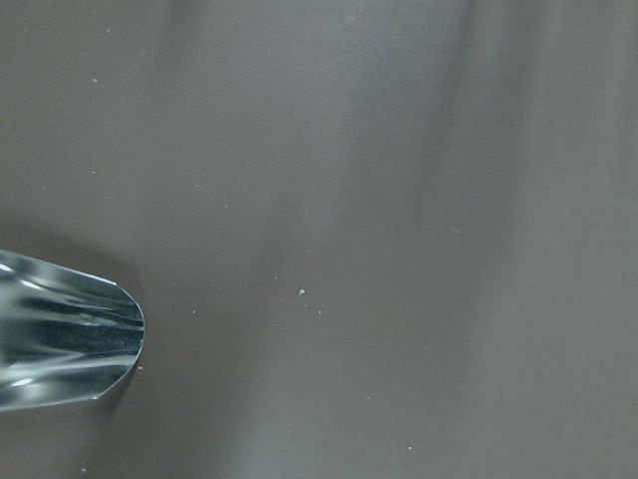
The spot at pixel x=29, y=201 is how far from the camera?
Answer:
31.0 centimetres
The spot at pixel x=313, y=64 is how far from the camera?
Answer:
31.9 centimetres
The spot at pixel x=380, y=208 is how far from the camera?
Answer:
31.0 centimetres
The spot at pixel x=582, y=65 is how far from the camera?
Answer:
32.0 centimetres
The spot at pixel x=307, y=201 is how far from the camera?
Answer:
31.1 centimetres
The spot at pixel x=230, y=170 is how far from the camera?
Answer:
31.2 centimetres
